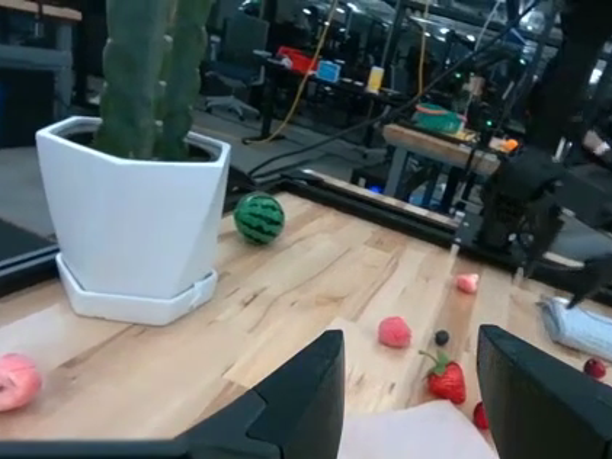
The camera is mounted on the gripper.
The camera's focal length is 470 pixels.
the white pot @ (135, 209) horizontal offset from tool tip (centimeters) ... left by 17.8
camera depth of the white pot (centimeters) ... 34.0
